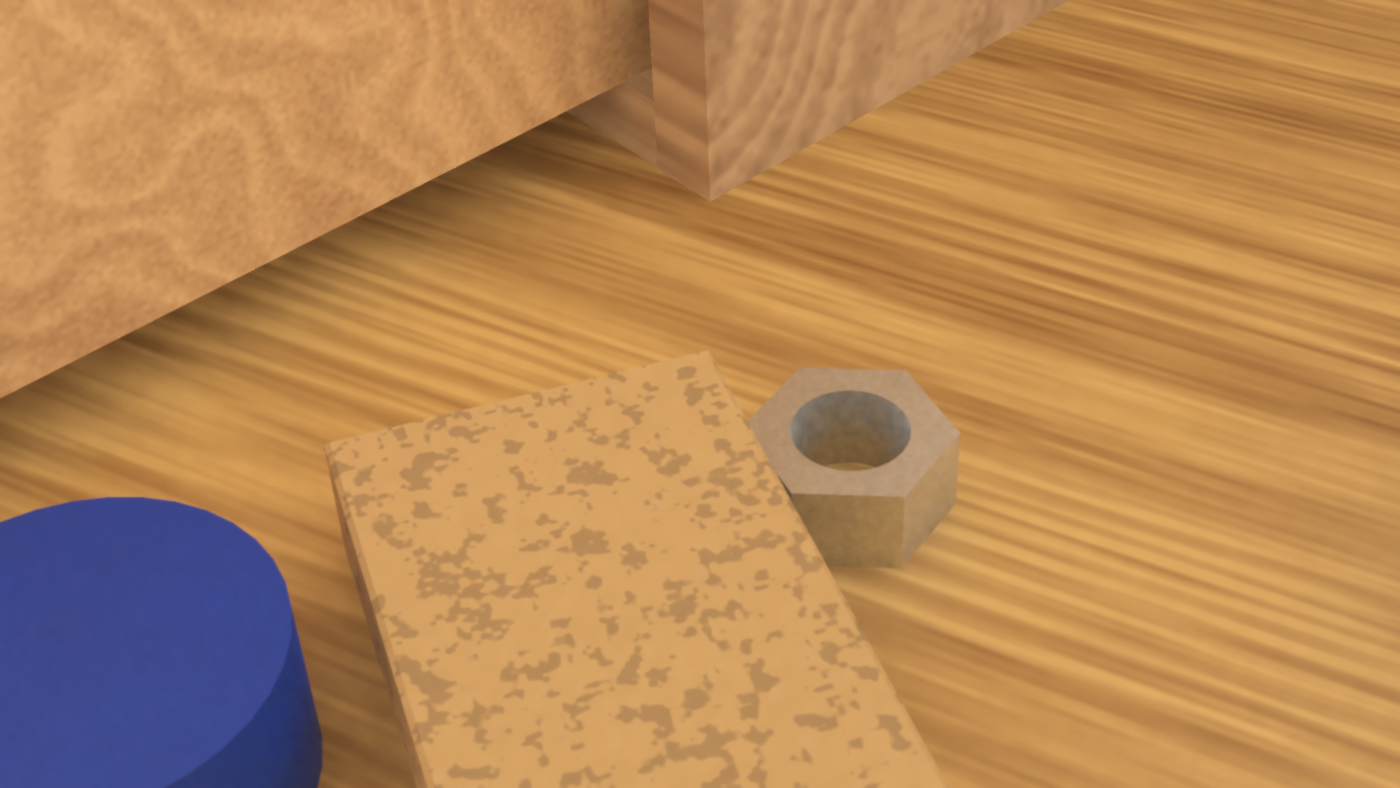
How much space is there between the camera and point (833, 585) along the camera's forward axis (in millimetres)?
247

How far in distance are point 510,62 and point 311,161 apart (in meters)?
0.04

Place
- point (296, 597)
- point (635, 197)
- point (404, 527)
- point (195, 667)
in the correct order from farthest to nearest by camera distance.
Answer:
point (635, 197), point (296, 597), point (404, 527), point (195, 667)

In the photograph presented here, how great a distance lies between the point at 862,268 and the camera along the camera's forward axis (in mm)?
328

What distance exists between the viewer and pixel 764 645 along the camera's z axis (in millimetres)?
240

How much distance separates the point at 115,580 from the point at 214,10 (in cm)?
8.4

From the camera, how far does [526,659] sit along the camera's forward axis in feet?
0.79

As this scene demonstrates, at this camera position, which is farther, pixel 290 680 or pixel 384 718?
pixel 384 718

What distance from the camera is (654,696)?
234mm

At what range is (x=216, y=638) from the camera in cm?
24.0

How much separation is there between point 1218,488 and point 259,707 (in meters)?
0.14

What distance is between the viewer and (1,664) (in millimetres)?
238

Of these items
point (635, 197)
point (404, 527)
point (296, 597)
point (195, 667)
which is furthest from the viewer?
point (635, 197)

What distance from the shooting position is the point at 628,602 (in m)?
0.25

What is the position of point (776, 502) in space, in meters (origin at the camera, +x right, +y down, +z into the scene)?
(0.010, 0.014, 0.258)

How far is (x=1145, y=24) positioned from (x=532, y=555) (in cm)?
18.8

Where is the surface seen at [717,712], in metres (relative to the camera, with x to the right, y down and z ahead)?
(0.002, 0.036, 0.232)

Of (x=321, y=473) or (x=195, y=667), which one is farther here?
(x=321, y=473)

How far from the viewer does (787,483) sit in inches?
10.67

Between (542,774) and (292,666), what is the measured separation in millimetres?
35

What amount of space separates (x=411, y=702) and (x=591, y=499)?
0.04 meters

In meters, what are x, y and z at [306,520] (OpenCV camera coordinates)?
(-0.055, 0.018, 0.289)
